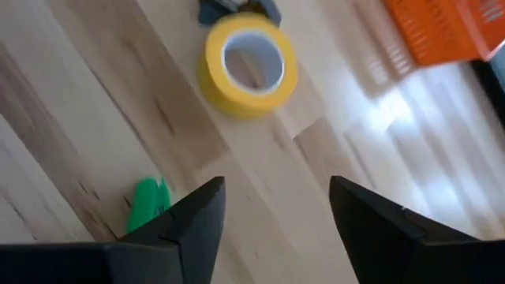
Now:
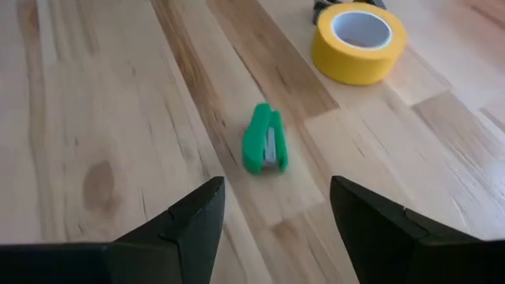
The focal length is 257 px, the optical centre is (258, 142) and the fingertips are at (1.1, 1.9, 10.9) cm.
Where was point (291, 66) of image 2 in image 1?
[174, 95]
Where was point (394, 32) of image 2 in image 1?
[286, 67]
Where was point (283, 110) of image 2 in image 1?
[169, 164]
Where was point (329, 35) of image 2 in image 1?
[219, 75]
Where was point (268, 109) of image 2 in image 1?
[154, 184]
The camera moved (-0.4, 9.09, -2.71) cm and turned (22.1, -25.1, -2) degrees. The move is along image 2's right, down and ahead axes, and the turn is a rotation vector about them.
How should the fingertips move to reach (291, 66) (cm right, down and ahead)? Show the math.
Match in image 1: (174, 95)
Lens distortion: small
Corrected for the turn = (174, 95) rotated by (-22.1, 25.1, 2) degrees = (291, 196)
Shift in y = 196 - 66 = 130 px
Pixels from centre = 196 - 142 = 54 px
Depth = (focal length × move down - pixels from centre × move ahead) / shift = (257 × 9.09 - 54 × (-2.71)) / 130 = (2336.13 - (-146.34)) / 130 = 2482.47 / 130 = 19.1 cm
Right of the camera = (x - centre x) × depth / focal length = (291 - 258) × 19.1 / 257 = 2.5 cm
Down from the camera = (y - centre y) × depth / focal length = (66 - 142) × 19.1 / 257 = -5.6 cm
Offset = (right, down, depth) - fingertips = (2.5, -5.6, 19.1) - (1.1, 1.9, 10.9) = (1.4, -7.5, 8.2) cm
Between the fingers? no
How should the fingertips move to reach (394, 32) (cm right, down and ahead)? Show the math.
Match in image 1: (286, 67)
Lens distortion: small
Corrected for the turn = (286, 67) rotated by (-22.1, 25.1, 2) degrees = (413, 170)
Shift in y = 170 - 32 = 138 px
Pixels from centre = 170 - 142 = 28 px
Depth = (focal length × move down - pixels from centre × move ahead) / shift = (257 × 9.09 - 28 × (-2.71)) / 138 = (2336.13 - (-75.88)) / 138 = 2412.01 / 138 = 17.5 cm
Right of the camera ≈ 9.4 cm
Down from the camera ≈ -7.6 cm
Offset = (right, down, depth) - fingertips = (9.4, -7.6, 17.5) - (1.1, 1.9, 10.9) = (8.3, -9.5, 6.6) cm
Between the fingers? no
